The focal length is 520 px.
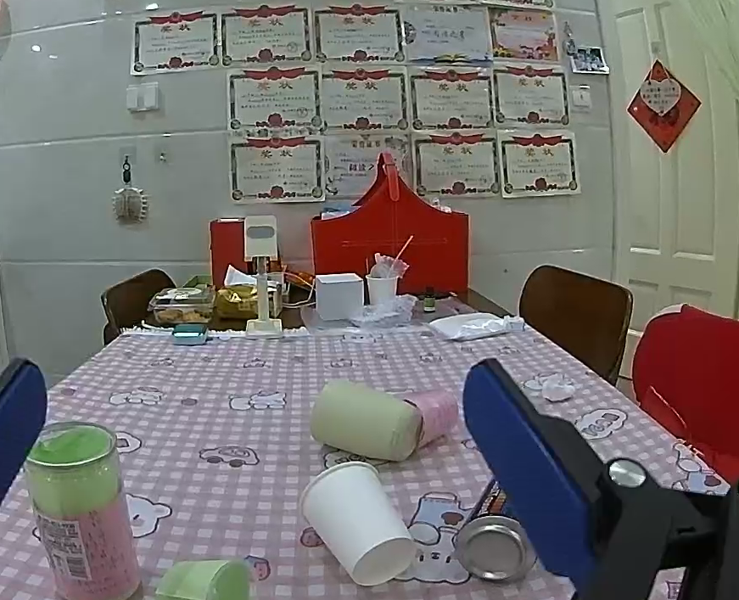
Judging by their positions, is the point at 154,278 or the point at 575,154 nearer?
the point at 154,278

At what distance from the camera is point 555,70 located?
59.63 inches

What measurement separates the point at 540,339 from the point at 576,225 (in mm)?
804

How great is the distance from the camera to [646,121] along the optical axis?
2.208m

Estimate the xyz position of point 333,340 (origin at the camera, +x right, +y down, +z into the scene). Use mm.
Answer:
(-68, 78, 1009)

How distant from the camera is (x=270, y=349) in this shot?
947mm

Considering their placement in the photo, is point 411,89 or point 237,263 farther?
point 411,89

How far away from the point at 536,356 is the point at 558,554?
2.763ft

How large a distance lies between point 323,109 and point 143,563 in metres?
1.346

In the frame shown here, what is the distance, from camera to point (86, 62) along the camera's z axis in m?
1.340

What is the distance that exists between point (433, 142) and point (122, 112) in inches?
37.67

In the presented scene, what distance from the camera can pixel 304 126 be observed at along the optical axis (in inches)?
57.73

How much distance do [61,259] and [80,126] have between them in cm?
43.7

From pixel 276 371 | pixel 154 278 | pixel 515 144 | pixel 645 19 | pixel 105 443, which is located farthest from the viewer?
pixel 645 19

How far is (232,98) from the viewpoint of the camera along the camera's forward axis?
1424 mm

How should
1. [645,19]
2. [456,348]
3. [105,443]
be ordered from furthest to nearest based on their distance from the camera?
[645,19] > [456,348] > [105,443]

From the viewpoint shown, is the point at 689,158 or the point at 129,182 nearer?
the point at 129,182

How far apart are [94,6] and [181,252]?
0.858m

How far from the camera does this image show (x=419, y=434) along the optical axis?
570 mm

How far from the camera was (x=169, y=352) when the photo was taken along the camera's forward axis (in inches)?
35.56

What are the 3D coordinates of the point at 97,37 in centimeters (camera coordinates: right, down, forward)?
(-82.7, -81.2, 132.7)

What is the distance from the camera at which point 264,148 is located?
4.813 feet

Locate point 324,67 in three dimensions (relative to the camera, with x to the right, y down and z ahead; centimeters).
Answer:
(-11.5, -67.9, 143.6)
